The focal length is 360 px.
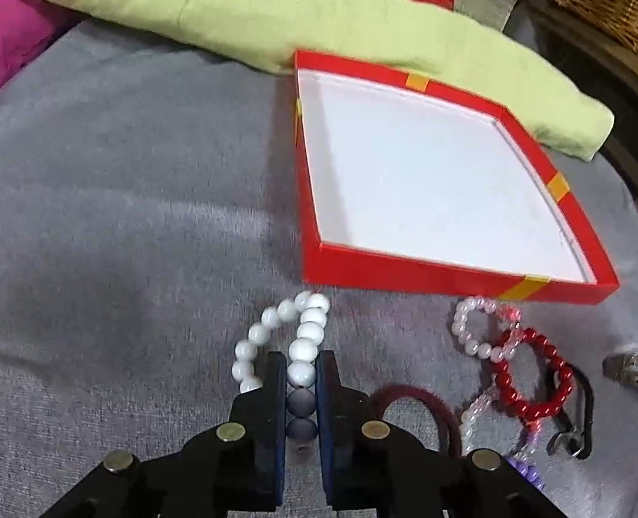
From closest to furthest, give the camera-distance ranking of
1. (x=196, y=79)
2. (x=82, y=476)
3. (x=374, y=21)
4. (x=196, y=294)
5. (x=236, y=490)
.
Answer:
(x=236, y=490) < (x=82, y=476) < (x=196, y=294) < (x=196, y=79) < (x=374, y=21)

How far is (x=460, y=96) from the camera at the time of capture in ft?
1.214

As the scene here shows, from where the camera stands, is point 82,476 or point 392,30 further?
point 392,30

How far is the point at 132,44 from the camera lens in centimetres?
30.5

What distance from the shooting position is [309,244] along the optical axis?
174 mm

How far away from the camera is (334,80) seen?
34.3 centimetres

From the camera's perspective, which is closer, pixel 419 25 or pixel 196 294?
pixel 196 294

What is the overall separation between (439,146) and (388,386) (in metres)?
0.231

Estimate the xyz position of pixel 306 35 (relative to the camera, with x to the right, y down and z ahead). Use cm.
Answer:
(-0.9, -22.4, 31.1)

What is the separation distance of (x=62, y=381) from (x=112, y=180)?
12.9 cm

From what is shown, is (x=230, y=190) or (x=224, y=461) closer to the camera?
(x=224, y=461)

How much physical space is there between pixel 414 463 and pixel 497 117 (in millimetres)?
442

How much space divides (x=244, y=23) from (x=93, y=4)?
0.528 ft

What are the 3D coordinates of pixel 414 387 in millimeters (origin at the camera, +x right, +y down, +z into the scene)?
(47, 61, 162)

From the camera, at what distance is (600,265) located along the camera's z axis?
0.247 m

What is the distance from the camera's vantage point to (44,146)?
0.655 feet

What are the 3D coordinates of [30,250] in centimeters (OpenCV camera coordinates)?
(-15.8, -0.6, 15.2)

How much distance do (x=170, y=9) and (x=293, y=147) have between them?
19.5 cm

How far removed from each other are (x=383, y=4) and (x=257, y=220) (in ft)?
1.131

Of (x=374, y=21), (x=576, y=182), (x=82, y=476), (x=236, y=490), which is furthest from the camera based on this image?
(x=576, y=182)

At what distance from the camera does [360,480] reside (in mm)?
64

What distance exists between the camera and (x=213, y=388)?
0.463 ft

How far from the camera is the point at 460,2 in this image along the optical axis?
2.431 ft
